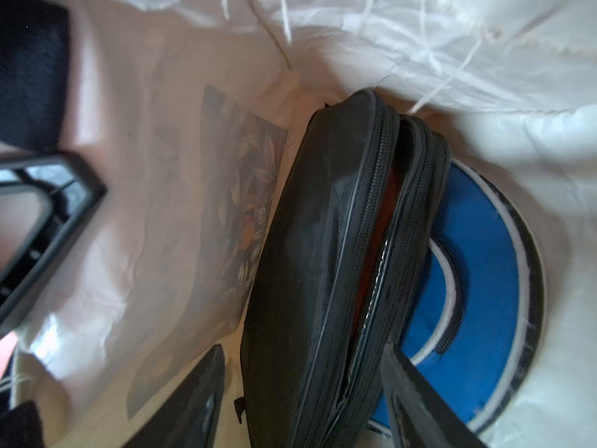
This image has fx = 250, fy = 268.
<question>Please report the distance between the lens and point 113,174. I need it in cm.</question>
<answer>The z-distance from the camera to point 113,174 is 8.8 cm.</answer>
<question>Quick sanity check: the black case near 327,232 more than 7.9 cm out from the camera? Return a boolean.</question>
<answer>true</answer>
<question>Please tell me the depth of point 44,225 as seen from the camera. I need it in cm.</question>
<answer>Seen from the camera, point 44,225 lies at a depth of 8.1 cm.</answer>
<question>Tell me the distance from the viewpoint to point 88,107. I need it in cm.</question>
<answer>Along the camera's viewing axis, point 88,107 is 7.6 cm out.</answer>
